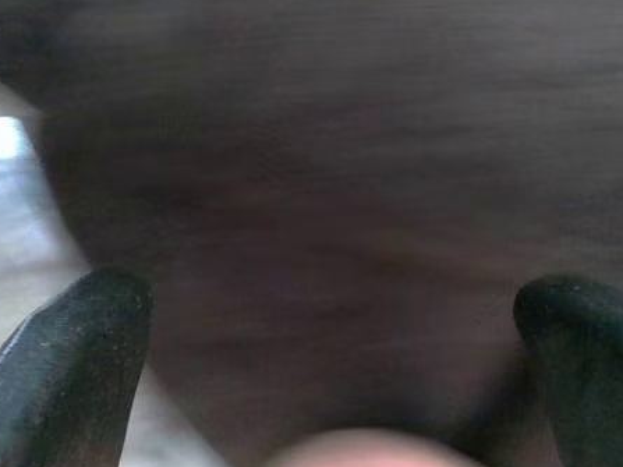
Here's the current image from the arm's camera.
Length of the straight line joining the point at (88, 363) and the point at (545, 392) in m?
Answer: Approximately 0.070 m
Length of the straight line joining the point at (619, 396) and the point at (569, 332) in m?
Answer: Approximately 0.014 m
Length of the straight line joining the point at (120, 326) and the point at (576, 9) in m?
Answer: Approximately 0.097 m
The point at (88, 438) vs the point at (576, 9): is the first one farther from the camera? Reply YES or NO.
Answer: NO
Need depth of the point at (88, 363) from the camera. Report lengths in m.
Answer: Approximately 0.068 m
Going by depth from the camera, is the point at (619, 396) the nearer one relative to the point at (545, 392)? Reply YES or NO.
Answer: YES
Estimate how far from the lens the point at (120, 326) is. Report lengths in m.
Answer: Approximately 0.080 m
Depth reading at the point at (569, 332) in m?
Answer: Approximately 0.083 m
